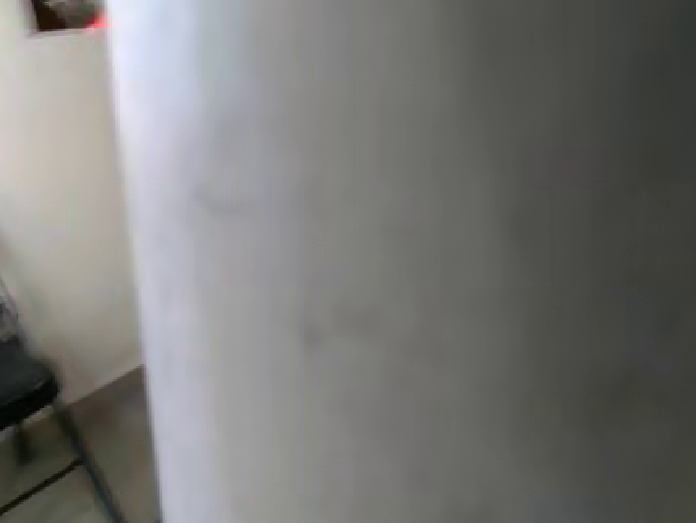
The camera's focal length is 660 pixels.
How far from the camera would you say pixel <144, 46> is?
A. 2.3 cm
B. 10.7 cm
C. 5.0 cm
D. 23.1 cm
C
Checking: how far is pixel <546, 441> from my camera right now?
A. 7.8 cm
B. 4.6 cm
B
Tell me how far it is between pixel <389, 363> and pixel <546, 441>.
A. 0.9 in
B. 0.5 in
B
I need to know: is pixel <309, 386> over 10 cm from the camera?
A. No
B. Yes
A
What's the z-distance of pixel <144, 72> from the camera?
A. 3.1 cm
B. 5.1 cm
B
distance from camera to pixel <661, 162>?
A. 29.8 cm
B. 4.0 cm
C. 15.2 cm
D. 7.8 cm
B
